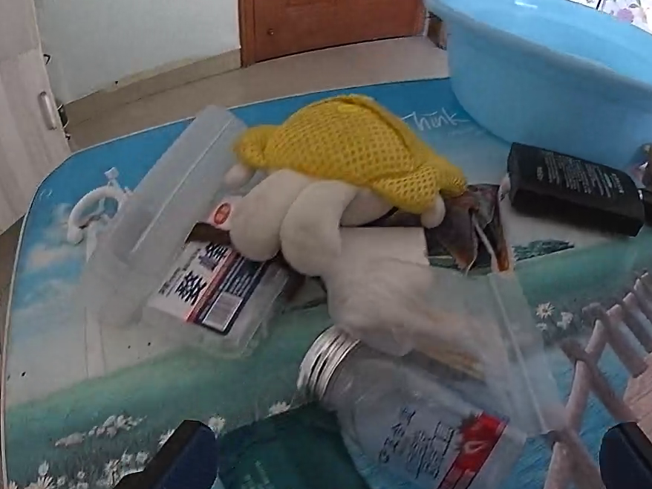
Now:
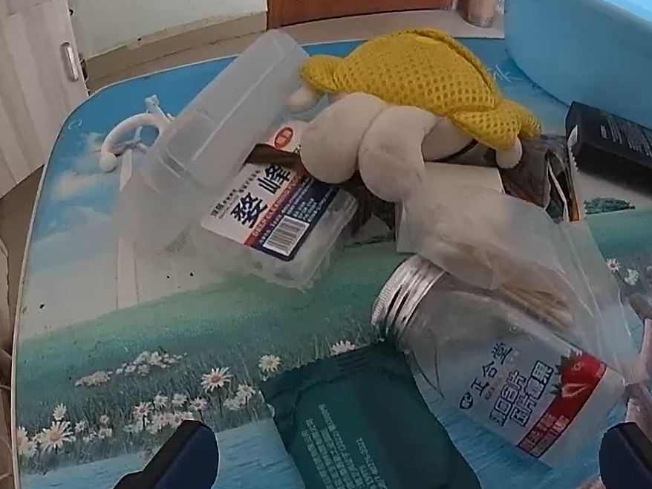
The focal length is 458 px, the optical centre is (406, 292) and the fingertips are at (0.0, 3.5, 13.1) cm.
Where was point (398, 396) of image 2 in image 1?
[325, 452]
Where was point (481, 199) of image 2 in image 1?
[388, 271]
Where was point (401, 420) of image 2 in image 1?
[326, 473]
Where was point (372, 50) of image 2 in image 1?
[297, 124]
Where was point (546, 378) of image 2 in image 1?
[449, 437]
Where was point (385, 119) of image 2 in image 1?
[305, 197]
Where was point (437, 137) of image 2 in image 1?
[359, 206]
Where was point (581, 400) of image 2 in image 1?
[483, 456]
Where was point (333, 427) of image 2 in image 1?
[268, 481]
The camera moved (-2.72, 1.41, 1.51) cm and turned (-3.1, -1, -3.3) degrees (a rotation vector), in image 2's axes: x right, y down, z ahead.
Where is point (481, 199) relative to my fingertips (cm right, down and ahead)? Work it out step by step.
Same point in image 1: (388, 271)
Lens distortion: small
Corrected for the turn = (388, 271) rotated by (3.1, 1, 3.3) degrees = (398, 245)
Shift in x = 398 - 481 = -83 px
Pixels from centre = 398 - 406 = -8 px
Depth = (focal length * move right - pixels from centre * move ahead) / shift = (458 * (-2.72) - (-8) * 1.51) / (-83) = (-1245.76 - (-12.08)) / (-83) = -1233.68 / (-83) = 14.9 cm
Right of the camera = (x - centre x) * depth / focal length = (481 - 406) * 14.9 / 458 = 2.4 cm
Down from the camera = (y - centre y) * depth / focal length = (199 - 292) * 14.9 / 458 = -3.0 cm
From the fingertips = (right, down, depth) - fingertips = (2.4, -3.0, 14.9) - (0.0, 3.5, 13.1) = (2.4, -6.5, 1.8) cm
Would closing now pinch that exact spot? no
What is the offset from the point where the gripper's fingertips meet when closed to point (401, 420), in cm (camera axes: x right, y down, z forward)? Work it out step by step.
Same point in image 1: (326, 473)
Lens distortion: too large to triangulate
Estimated depth ≈ 13.9 cm
Right of the camera = (x - centre x) * depth / focal length = (401 - 406) * 13.9 / 458 = -0.2 cm
Down from the camera = (y - centre y) * depth / focal length = (420 - 292) * 13.9 / 458 = 3.9 cm
From the fingertips = (right, down, depth) - fingertips = (-0.2, 3.9, 13.9) - (0.0, 3.5, 13.1) = (-0.2, 0.4, 0.8) cm
Would closing now pinch that exact spot? maybe
